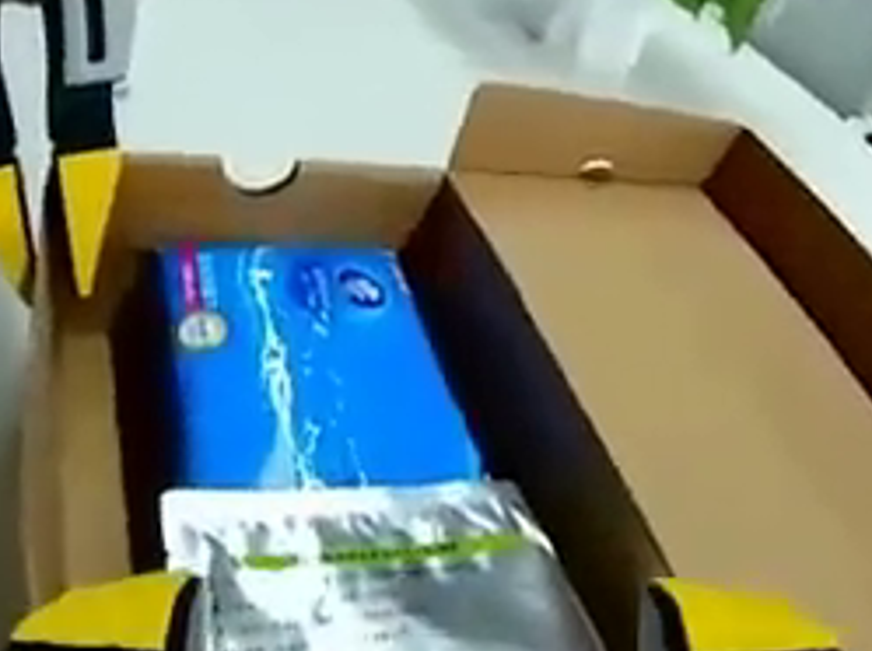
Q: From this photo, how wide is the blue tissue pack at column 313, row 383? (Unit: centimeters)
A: about 9 cm
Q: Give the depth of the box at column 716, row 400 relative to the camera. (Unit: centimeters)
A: about 23 cm
